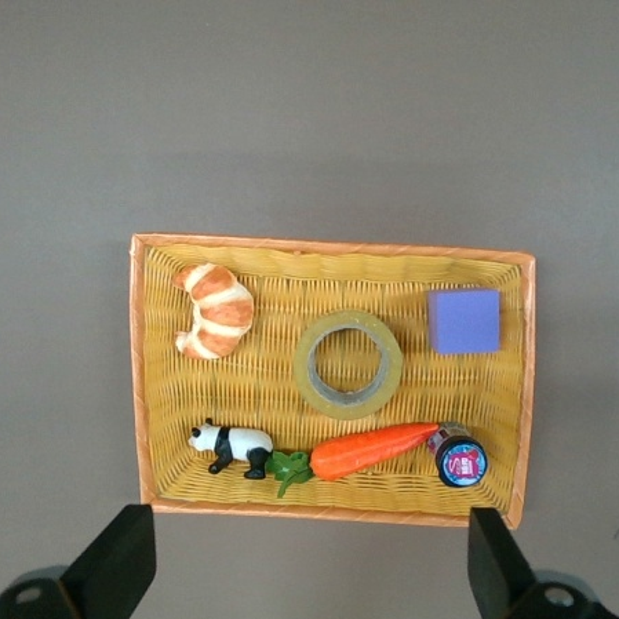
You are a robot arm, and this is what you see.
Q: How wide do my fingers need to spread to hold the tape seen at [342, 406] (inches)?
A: It's about 4 inches across.
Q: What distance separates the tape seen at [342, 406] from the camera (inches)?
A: It's 22 inches away.
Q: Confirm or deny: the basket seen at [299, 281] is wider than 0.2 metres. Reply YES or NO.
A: YES
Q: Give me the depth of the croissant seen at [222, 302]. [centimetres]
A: That's 54 centimetres.
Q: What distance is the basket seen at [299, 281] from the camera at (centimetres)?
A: I'd estimate 58 centimetres.
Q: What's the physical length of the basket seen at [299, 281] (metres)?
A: around 0.40 metres
